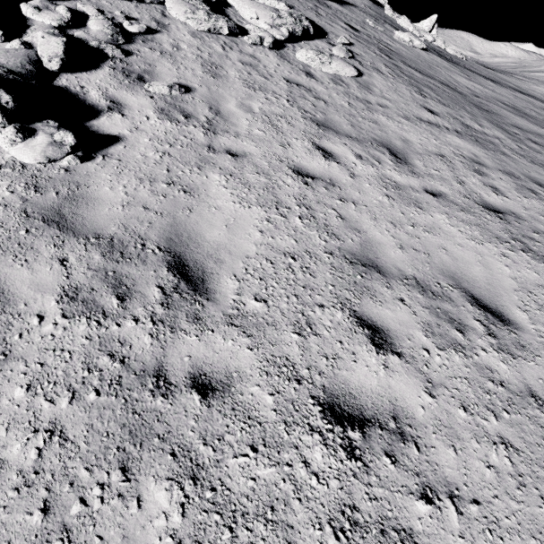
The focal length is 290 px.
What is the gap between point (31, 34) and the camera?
5.78 metres

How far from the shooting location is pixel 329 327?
3.32m

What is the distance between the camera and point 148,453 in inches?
90.0

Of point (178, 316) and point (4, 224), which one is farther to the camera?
point (4, 224)

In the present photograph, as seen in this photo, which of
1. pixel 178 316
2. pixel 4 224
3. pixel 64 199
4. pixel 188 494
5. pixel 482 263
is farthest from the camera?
pixel 482 263

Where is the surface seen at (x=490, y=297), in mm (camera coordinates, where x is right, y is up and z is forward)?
(3220, -373, 4222)

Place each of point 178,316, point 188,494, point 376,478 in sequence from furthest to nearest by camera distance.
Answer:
1. point 178,316
2. point 376,478
3. point 188,494

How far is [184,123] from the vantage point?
217 inches

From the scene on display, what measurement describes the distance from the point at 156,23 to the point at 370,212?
7.81 m

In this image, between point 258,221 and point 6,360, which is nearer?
point 6,360

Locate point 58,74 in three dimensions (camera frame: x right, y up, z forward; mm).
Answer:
(-3988, 3683, 5413)

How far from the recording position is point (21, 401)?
231cm

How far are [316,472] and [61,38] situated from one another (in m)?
8.27

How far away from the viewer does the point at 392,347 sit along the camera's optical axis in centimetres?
331

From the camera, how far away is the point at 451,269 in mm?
4485

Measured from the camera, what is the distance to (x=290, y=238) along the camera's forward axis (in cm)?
415

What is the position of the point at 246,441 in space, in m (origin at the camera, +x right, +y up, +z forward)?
(-0.22, -1.47, 2.46)

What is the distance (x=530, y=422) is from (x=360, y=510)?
2215mm

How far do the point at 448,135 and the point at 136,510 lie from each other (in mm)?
10432

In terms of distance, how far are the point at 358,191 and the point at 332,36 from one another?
10300 mm

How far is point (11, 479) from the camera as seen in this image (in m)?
2.02

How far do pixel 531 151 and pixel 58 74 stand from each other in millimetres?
13050

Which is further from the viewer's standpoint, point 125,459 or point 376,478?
point 376,478
